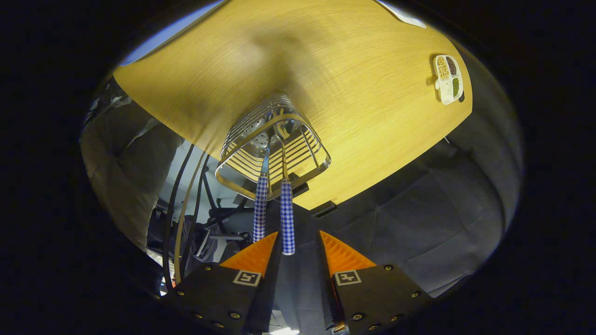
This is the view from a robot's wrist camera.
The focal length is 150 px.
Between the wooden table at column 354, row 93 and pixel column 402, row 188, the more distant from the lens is pixel column 402, row 188.
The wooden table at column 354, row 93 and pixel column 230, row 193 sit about 1.536 meters from each other.
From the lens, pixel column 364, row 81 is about 0.174 meters away.
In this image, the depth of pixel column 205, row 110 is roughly 0.162 meters.
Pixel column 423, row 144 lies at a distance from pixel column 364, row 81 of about 0.287 meters.
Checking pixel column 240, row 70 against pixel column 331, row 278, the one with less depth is pixel column 331, row 278.
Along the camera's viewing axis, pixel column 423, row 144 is 0.316 meters out.
